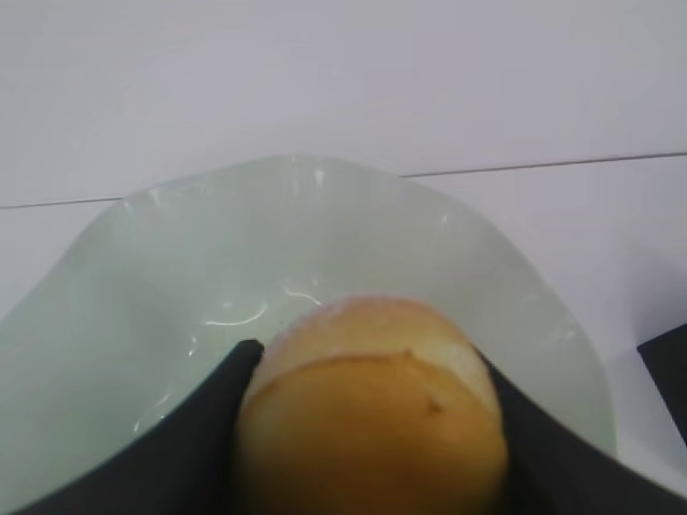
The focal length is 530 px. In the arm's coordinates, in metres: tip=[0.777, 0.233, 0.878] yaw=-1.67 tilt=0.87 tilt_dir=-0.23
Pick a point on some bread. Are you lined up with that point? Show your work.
Bread: pixel (370, 415)
Where the gripper would land if lowered vertically: (308, 444)
Gap right in the picture ≈ -0.004 m
Gap up in the picture ≈ -0.016 m, after correcting for the viewing angle (in raw pixels, the point is above the landing spot)
Picture right, in the arm's axes = (cos(yaw), sin(yaw)) = (cos(-1.67), sin(-1.67)) = (-0.099, -0.995)
Picture up, in the arm's axes = (-sin(yaw), cos(yaw)) = (0.995, -0.099)
Move = gap right × picture right + gap up × picture up = -0.004 × (-0.099, -0.995) + (-0.016) × (0.995, -0.099) = (-0.016, 0.006) m
Goal = tip + move = (0.777, 0.233) + (-0.016, 0.006) = (0.761, 0.239) m
Length of the move = √((-0.016)² + 0.006²) = 0.017 m
Lined up (within 0.02 m)? 0.017 < 0.02, so yes
